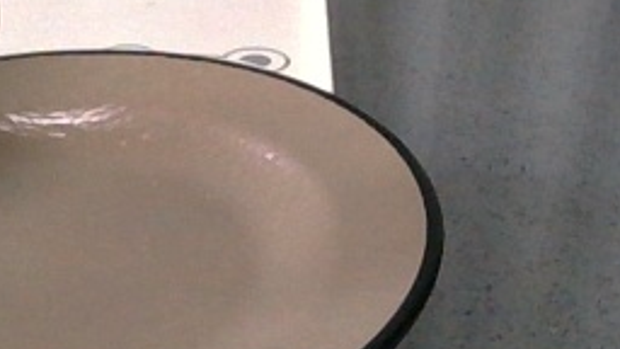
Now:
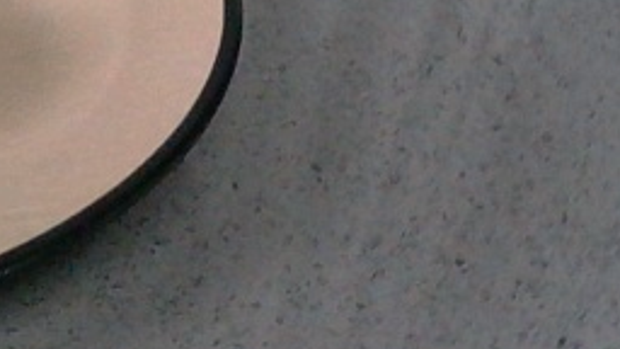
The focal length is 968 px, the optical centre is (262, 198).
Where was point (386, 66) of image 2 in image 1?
[589, 288]
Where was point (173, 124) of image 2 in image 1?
[385, 320]
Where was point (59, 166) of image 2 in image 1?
out of view
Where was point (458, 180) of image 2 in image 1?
out of view
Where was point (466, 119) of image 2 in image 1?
out of view
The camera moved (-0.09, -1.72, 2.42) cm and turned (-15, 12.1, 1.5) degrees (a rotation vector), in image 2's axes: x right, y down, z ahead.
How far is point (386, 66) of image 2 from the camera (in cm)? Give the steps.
In image 1: (589, 288)
Lens distortion: small
Corrected for the turn = (589, 288) rotated by (15, -12.1, -1.5) degrees = (374, 28)
Disparity in y = 28 - 66 = -38 px
Pixels from centre = 28 - 198 = -170 px
Depth = (focal length * move down - pixels from centre * move ahead) / disparity = (968 * (-1.72) - (-170) * 2.42) / (-38) = (-1664.96 - (-411.4)) / (-38) = -1253.56 / (-38) = 33.0 cm
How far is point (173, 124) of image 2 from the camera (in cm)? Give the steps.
In image 1: (385, 320)
Lens distortion: small
Corrected for the turn = (385, 320) rotated by (15, -12.1, -1.5) degrees = (178, 64)
Disparity in y = 64 - 124 = -60 px
Pixels from centre = 64 - 198 = -134 px
Depth = (focal length * move down - pixels from centre * move ahead) / disparity = (968 * (-1.72) - (-134) * 2.42) / (-60) = (-1664.96 - (-324.28)) / (-60) = -1340.68 / (-60) = 22.3 cm
